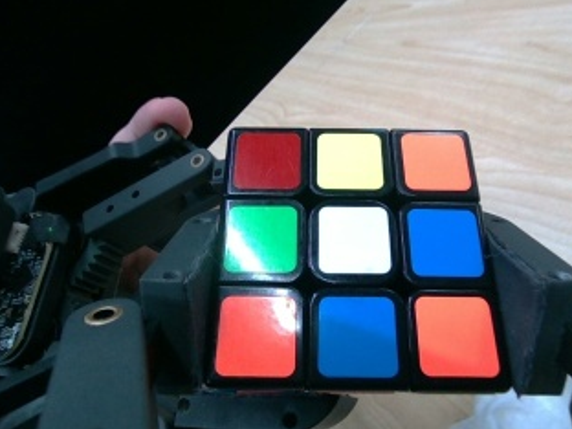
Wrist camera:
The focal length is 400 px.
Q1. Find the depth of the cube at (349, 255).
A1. 0.09 m.

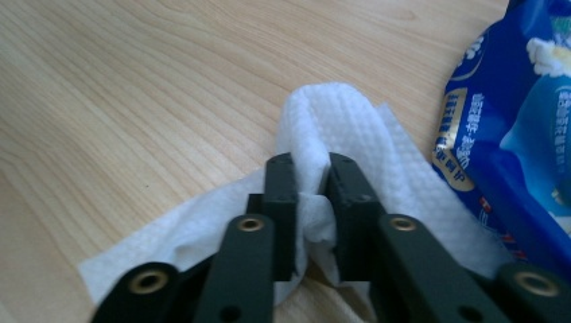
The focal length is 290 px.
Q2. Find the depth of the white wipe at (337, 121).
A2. 0.11 m.

